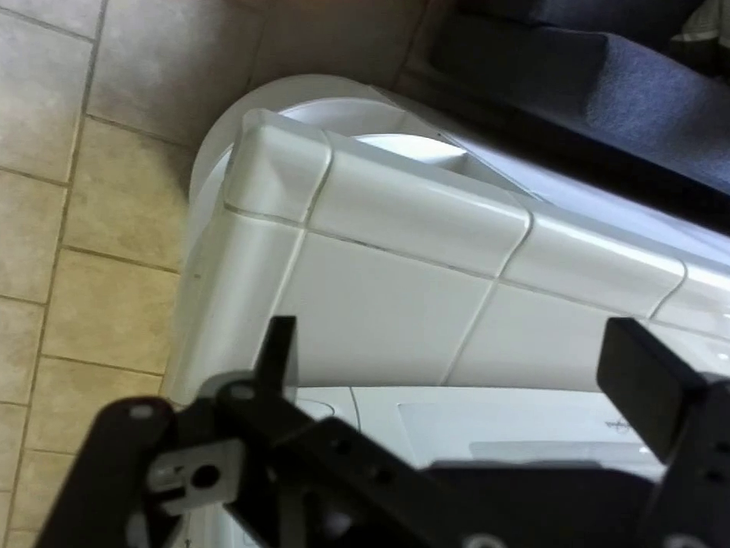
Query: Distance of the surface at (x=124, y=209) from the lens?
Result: About 1.172 m
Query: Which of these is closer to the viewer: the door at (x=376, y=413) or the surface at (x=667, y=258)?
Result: The door at (x=376, y=413)
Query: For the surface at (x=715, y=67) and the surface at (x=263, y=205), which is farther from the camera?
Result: The surface at (x=715, y=67)
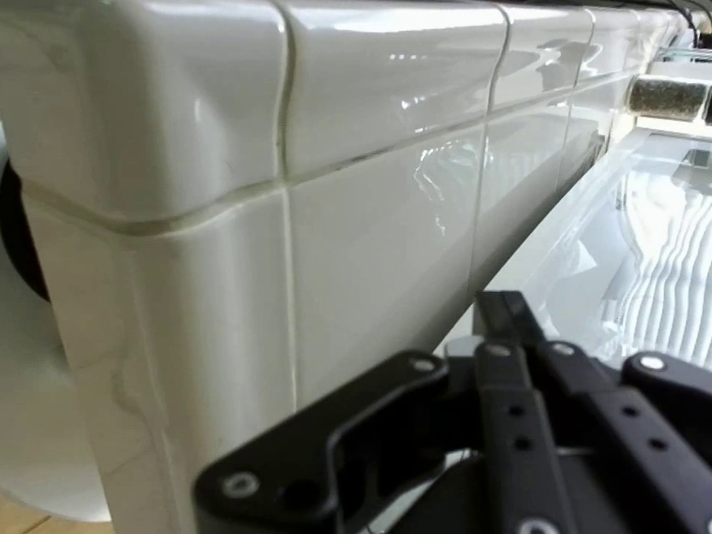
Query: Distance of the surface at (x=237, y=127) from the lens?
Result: About 0.151 m
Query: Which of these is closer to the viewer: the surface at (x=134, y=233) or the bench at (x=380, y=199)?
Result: The surface at (x=134, y=233)
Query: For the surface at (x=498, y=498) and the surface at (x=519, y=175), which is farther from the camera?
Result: The surface at (x=519, y=175)
